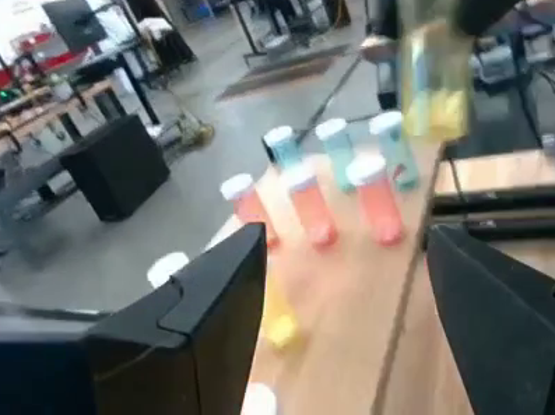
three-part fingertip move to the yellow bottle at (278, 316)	3.2 centimeters left; 12.1 centimeters down; 12.8 centimeters forward.
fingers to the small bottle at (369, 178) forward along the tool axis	18.3 centimeters.
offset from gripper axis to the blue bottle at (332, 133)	0.3 centimeters right; 4.8 centimeters down.
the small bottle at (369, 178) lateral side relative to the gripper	Right.
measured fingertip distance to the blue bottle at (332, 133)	27.5 centimeters.
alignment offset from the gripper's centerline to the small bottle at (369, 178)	2.5 centimeters right; 5.4 centimeters down.
